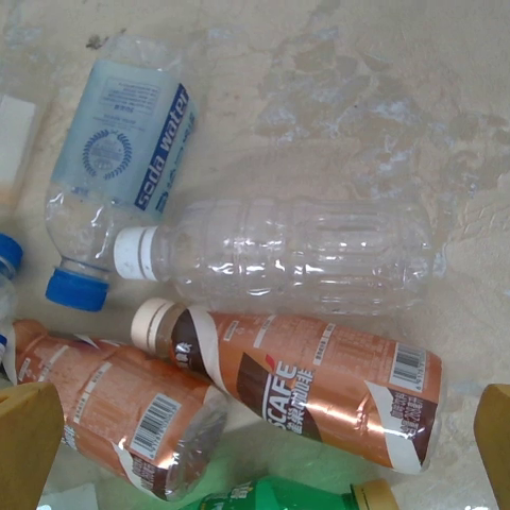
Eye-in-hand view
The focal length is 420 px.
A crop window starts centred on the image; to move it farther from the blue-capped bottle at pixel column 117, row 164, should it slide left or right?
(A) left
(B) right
(B) right
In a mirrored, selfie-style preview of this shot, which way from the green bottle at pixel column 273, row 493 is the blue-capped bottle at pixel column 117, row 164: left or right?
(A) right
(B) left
(A) right
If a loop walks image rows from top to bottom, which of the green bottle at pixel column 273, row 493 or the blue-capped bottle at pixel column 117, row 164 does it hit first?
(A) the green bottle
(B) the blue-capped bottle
(B) the blue-capped bottle
